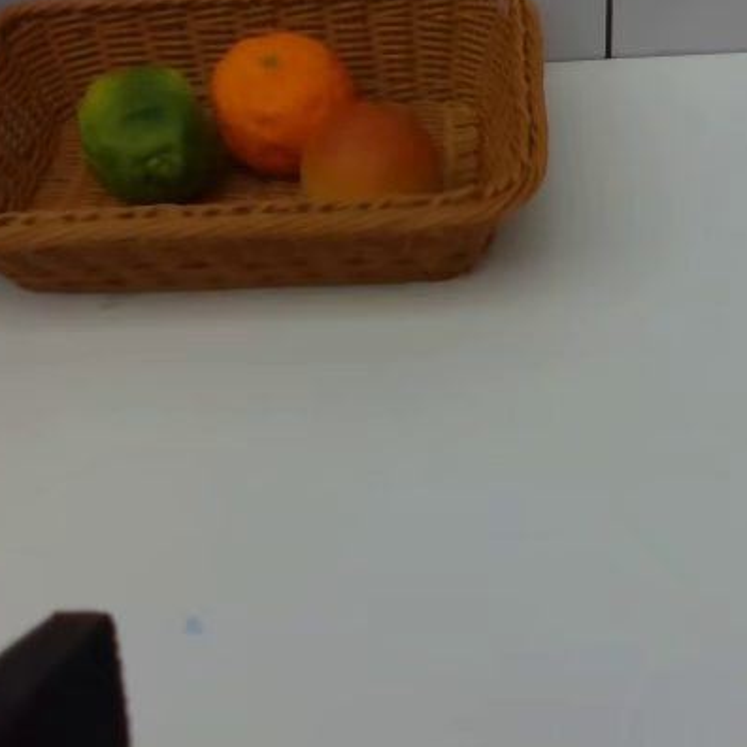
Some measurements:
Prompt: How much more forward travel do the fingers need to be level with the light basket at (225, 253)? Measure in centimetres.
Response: 39.8 centimeters

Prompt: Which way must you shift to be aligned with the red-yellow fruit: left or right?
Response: left

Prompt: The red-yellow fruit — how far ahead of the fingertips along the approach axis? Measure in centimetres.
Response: 42.0 centimeters

